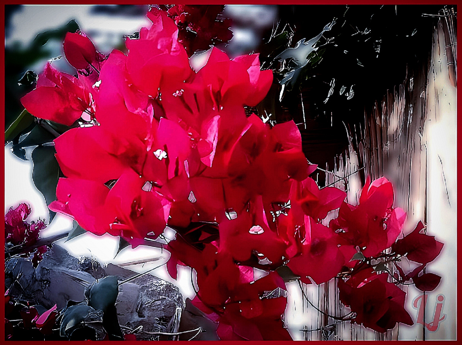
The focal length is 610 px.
Question: depth from camera for the bougainvillea flower at pixel (251, 310)
[A] 26 cm [B] 42 cm
Answer: [B] 42 cm

Question: The bougainvillea flower at pixel (251, 310) is how far from the spot at pixel (424, 138)?
[A] 83 cm [B] 130 cm [C] 52 cm [D] 33 cm
Answer: [D] 33 cm

Question: Work out how much farther the green leaf at pixel (45, 173) lies from the camera than the spot at pixel (228, 114) does.
[A] 5 cm [B] 11 cm
Answer: [B] 11 cm

Question: How much farther away does the spot at pixel (424, 138) sit than the spot at pixel (250, 185)?
[A] 28 cm [B] 45 cm
Answer: [A] 28 cm

Question: How long would a straight line from the thin stem at pixel (36, 244) to the green leaf at pixel (45, 173) be?
[A] 17 cm [B] 5 cm [C] 9 cm
Answer: [C] 9 cm

Question: Estimate the camera's range to the thin stem at pixel (36, 244).
[A] 80 cm [B] 118 cm [C] 55 cm
Answer: [C] 55 cm

